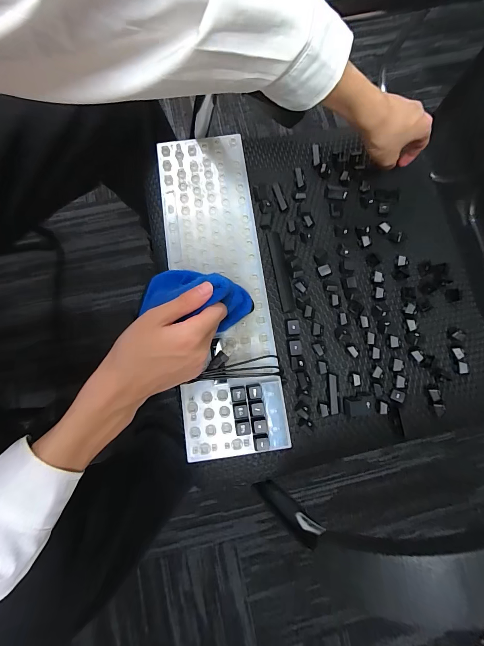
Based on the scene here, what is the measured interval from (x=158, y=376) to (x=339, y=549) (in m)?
0.193

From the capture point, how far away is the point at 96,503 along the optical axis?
1.220 ft

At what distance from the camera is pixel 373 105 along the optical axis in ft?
0.911

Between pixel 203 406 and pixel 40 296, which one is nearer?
pixel 203 406

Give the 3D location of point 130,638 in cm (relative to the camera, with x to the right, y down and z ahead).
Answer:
(-26.6, 72.8, 77.5)

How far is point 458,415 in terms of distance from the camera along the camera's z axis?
426 millimetres

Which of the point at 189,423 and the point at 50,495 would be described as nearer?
the point at 50,495

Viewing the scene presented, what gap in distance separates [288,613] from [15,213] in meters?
1.035

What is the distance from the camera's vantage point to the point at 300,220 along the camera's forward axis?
1.390 ft

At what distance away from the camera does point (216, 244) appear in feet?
1.304

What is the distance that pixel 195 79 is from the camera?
204 millimetres

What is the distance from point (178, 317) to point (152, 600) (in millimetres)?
889

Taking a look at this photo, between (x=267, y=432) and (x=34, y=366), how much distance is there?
2.585ft

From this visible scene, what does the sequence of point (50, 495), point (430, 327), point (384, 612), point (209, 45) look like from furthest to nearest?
1. point (430, 327)
2. point (50, 495)
3. point (384, 612)
4. point (209, 45)

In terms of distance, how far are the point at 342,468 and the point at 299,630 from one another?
380 mm

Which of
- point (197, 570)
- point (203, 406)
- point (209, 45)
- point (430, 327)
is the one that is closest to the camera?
point (209, 45)

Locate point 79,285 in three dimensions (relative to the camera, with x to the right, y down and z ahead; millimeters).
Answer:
(-483, -120, 848)

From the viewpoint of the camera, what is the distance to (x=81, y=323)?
874 millimetres

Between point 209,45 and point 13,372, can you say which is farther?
point 13,372

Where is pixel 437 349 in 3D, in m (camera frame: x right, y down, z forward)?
(0.265, 0.030, 0.430)

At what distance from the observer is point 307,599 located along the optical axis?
2.667ft

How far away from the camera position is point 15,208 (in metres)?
0.354

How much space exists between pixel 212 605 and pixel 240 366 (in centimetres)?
73.1
